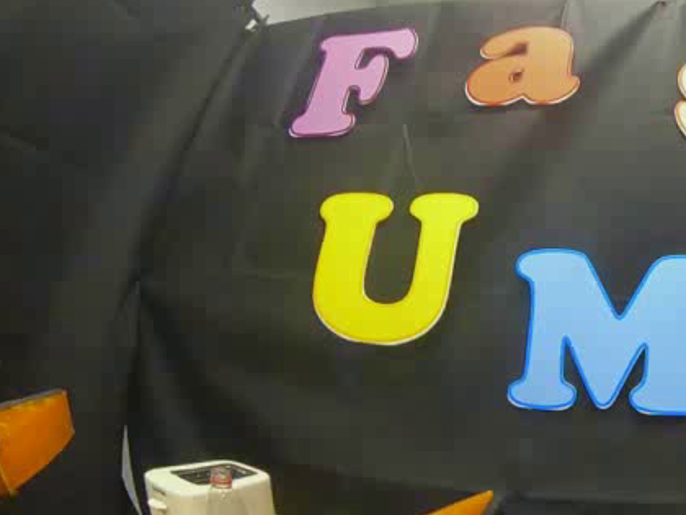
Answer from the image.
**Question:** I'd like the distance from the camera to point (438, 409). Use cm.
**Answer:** 83.5 cm

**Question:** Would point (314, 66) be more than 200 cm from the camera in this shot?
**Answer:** nope

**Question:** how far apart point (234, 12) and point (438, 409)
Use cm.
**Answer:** 142.7 cm

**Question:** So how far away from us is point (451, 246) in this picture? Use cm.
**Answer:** 91.1 cm

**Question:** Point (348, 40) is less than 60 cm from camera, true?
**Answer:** nope

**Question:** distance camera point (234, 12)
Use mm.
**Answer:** 1498 mm

